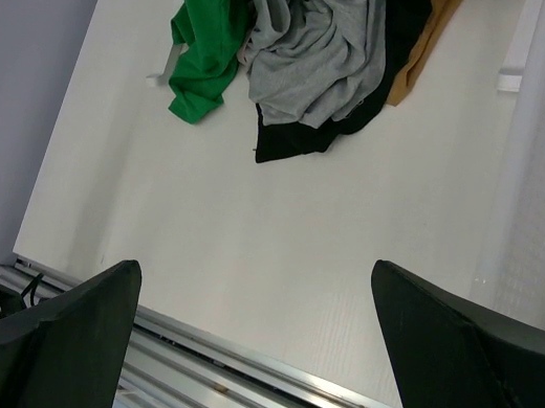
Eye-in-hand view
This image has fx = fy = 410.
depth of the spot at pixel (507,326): 8.5 centimeters
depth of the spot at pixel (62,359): 8.8 centimeters
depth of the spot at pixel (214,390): 46.6 centimeters
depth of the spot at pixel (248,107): 55.5 centimeters
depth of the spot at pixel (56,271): 69.8 centimeters
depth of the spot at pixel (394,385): 37.3 centimeters
